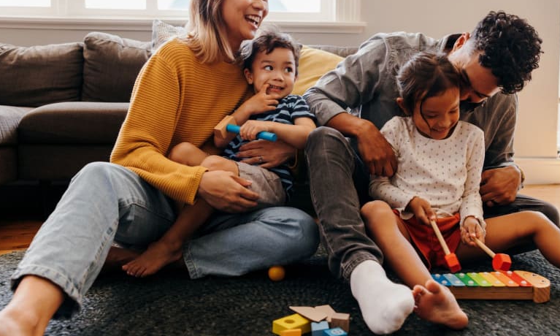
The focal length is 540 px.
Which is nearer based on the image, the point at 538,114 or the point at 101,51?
the point at 101,51

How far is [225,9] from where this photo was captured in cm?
128

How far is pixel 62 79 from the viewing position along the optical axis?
2.33m

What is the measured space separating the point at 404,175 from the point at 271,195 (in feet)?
1.02

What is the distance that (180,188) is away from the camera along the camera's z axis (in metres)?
1.10

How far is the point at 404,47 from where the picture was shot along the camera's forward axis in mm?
1367

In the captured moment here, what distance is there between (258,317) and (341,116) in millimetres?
533

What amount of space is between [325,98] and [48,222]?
730 mm

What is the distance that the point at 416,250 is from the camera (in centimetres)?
119

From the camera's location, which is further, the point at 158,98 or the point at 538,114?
the point at 538,114

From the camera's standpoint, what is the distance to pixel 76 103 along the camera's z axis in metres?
2.04

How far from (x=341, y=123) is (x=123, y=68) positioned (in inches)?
52.3

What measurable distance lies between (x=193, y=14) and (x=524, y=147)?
7.29 ft

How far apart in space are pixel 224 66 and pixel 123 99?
3.68 feet

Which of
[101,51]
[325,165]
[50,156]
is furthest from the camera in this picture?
[101,51]

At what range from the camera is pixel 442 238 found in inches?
42.5

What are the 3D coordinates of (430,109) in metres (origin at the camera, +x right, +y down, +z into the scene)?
(0.33, -0.13, 1.16)

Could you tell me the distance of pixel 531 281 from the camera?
3.50 ft

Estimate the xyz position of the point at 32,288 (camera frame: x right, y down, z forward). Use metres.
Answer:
(-0.34, 0.17, 0.76)

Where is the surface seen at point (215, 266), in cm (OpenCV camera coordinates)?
(-14, 22, 121)

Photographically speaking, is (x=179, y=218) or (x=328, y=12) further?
(x=328, y=12)

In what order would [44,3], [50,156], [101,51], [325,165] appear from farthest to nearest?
[44,3], [101,51], [50,156], [325,165]

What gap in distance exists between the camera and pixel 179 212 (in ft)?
4.04
